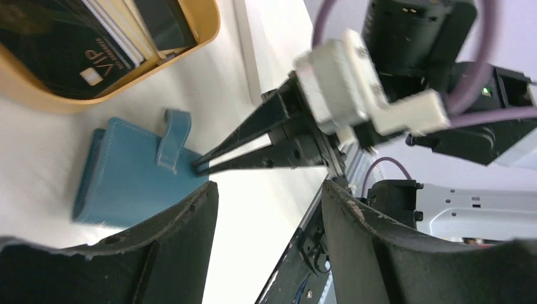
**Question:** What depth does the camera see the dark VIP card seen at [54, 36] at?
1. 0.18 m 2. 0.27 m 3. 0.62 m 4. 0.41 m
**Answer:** 1.

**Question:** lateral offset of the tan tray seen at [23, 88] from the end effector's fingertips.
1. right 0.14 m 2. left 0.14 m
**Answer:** 2.

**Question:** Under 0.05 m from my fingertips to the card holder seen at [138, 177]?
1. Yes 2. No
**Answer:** 2.

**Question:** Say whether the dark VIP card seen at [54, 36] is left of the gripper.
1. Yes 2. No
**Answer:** 1.

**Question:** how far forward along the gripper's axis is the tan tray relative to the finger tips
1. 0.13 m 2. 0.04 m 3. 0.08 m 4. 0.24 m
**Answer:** 2.

